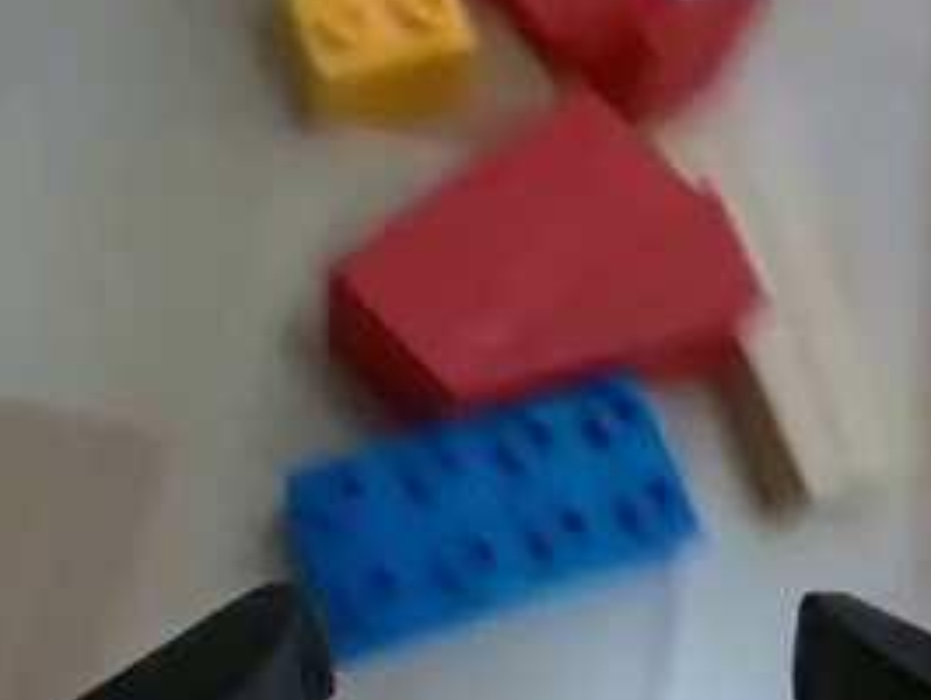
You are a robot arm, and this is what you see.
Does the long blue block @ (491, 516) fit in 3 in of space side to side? Yes.
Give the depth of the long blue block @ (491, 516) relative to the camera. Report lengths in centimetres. 18 cm.
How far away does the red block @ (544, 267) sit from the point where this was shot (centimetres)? 19 cm.
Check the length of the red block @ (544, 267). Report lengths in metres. 0.07 m.
